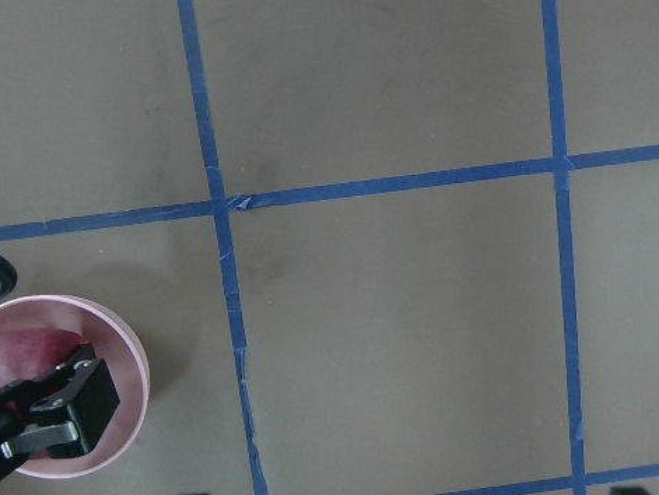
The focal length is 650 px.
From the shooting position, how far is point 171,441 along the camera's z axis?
0.472 m

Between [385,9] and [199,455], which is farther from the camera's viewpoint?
[199,455]

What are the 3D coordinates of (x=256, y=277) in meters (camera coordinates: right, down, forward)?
(-0.051, 0.021, 0.456)

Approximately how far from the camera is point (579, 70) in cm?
43.6

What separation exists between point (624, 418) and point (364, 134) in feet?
0.933

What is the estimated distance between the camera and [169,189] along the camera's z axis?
0.447 metres

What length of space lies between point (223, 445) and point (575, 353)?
26.6 cm

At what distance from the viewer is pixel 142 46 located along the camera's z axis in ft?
1.425

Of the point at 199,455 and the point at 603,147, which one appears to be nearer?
the point at 603,147

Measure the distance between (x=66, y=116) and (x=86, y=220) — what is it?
0.069 meters

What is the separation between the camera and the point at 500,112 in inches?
17.32

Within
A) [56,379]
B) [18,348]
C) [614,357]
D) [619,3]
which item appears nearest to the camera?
[56,379]

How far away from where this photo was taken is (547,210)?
44.9cm

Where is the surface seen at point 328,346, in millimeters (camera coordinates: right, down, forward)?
(-1, 71, 462)

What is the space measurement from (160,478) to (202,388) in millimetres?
77

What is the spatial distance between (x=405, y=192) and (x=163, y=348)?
0.203 meters

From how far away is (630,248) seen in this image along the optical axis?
0.453 meters

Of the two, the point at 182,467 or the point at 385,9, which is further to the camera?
the point at 182,467

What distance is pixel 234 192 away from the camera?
44.8 centimetres

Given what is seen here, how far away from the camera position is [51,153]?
444mm

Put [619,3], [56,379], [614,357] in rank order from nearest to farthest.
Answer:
[56,379] < [619,3] < [614,357]

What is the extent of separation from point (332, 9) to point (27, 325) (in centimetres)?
28.5

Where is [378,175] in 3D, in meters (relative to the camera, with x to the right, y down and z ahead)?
(0.034, -0.049, 0.446)
